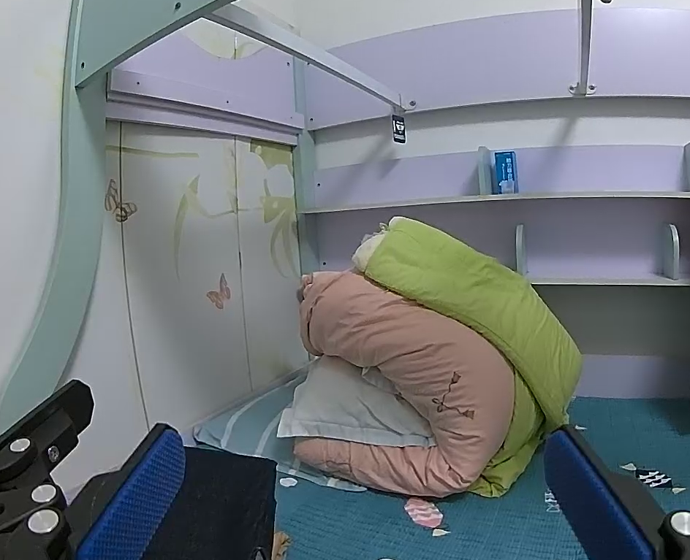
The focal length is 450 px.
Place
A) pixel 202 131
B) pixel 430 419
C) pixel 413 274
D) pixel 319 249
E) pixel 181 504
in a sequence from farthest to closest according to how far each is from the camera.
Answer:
pixel 319 249
pixel 202 131
pixel 413 274
pixel 430 419
pixel 181 504

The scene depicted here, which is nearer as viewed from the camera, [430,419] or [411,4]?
[430,419]

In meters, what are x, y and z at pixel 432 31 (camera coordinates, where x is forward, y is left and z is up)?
(1.258, -0.269, 0.796)

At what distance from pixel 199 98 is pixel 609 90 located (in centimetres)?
112.9

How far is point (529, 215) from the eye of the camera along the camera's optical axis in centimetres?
120.2

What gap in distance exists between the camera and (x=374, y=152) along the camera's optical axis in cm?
145.6

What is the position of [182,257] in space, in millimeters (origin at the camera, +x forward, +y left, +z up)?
(1089, 411, 60)

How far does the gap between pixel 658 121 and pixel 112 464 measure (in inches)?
66.82

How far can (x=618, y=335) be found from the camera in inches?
45.10

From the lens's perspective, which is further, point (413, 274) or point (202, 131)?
point (202, 131)

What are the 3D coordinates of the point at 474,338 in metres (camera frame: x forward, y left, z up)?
(0.871, -0.258, -0.116)

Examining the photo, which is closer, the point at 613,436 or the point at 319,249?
the point at 613,436

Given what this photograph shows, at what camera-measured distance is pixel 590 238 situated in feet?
3.73

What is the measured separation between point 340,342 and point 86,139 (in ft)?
2.31

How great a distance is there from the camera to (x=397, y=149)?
141.4cm

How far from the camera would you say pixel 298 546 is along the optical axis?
714 mm

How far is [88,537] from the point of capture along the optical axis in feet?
0.22

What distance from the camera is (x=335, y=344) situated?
3.245 feet

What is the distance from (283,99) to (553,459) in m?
1.48

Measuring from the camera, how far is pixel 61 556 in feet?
0.20

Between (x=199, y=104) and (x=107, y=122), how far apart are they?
0.27m

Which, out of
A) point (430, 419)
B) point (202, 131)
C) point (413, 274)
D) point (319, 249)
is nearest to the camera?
point (430, 419)

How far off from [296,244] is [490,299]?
30.62 inches
